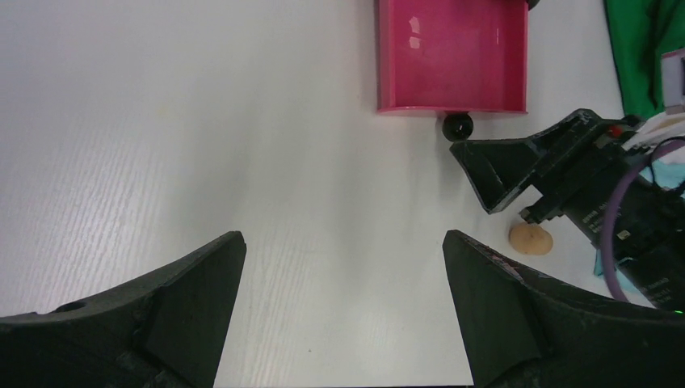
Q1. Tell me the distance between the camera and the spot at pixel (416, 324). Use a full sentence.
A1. From where the picture was taken, the spot at pixel (416, 324) is about 35.8 centimetres away.

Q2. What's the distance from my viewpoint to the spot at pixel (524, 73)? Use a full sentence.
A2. In this image, the depth of the spot at pixel (524, 73) is roughly 36.4 centimetres.

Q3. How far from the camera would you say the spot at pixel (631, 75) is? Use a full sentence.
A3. The estimated depth of the spot at pixel (631, 75) from the camera is 49.9 centimetres.

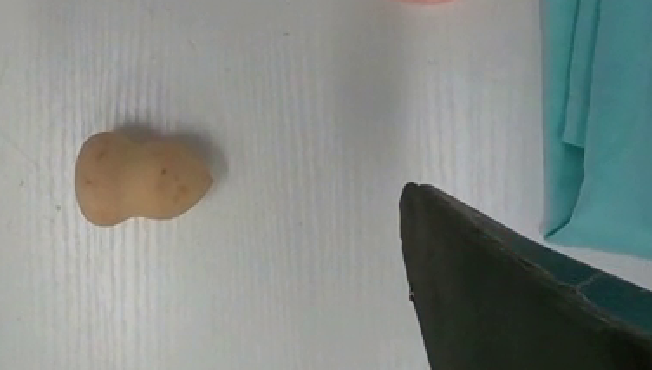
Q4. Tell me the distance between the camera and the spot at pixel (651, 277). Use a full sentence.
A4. From where the picture was taken, the spot at pixel (651, 277) is about 32.5 centimetres away.

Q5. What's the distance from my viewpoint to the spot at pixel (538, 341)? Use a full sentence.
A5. In this image, the depth of the spot at pixel (538, 341) is roughly 9.9 centimetres.

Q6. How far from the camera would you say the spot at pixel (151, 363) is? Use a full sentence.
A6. The estimated depth of the spot at pixel (151, 363) from the camera is 34.0 centimetres.

